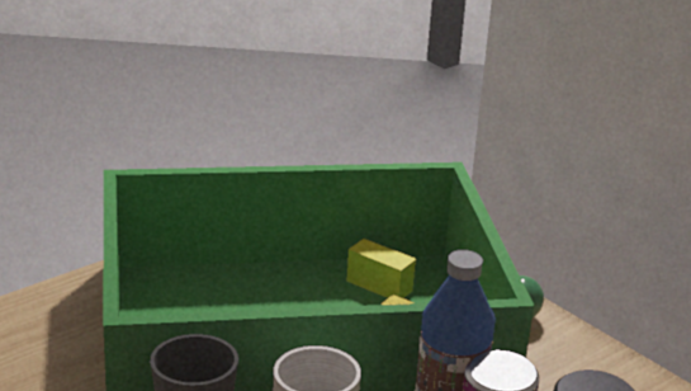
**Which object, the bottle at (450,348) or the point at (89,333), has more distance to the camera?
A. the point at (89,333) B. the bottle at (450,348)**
A.

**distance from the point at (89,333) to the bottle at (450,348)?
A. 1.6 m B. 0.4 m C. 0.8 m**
B.

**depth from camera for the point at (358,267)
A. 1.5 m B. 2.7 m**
A.

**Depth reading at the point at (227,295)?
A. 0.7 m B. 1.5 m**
B.

